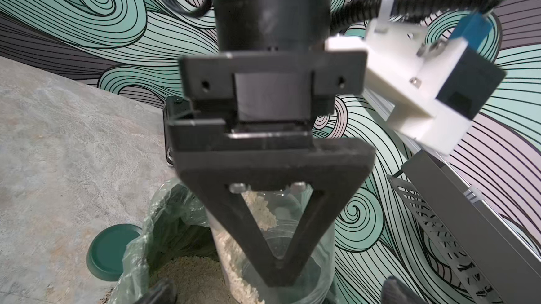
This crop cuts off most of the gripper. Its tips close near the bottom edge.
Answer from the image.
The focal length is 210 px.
how much to nudge the hand left or right for the lid @ x=108, y=244
Answer in cm. Number only. Positive means right.
-27.0
Along the tool's pointing axis, how far past the tip is the lid @ x=108, y=244 (cm)? Number only.
18.5
